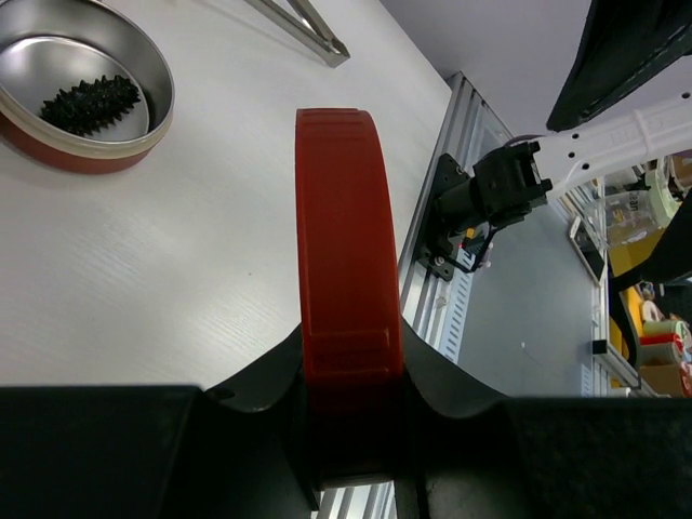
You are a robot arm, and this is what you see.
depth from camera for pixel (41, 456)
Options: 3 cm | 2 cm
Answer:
3 cm
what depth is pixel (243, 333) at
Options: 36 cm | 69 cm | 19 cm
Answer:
36 cm
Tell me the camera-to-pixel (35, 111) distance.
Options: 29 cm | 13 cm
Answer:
29 cm
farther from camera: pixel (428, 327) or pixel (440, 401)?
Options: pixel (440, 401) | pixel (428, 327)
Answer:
pixel (428, 327)
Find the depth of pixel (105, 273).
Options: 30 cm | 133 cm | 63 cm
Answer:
30 cm
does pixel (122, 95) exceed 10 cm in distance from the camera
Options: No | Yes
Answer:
Yes
